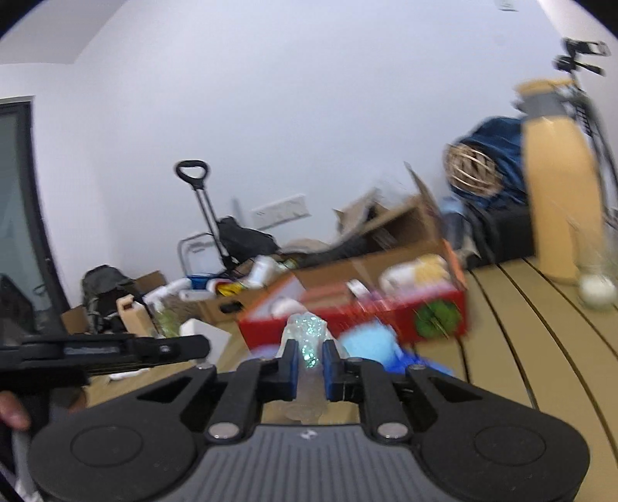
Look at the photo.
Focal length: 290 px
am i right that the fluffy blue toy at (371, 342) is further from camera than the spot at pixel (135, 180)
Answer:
Nope.
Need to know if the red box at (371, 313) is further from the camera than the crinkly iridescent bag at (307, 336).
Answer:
Yep.
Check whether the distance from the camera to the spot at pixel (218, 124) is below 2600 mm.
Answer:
Yep.
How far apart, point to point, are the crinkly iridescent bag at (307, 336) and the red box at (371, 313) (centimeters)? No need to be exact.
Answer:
It comes to 20 cm.
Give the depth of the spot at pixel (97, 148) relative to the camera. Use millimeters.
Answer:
The spot at pixel (97, 148) sits about 1411 mm away.
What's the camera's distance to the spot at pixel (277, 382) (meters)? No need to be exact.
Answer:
Looks like 0.10 m.
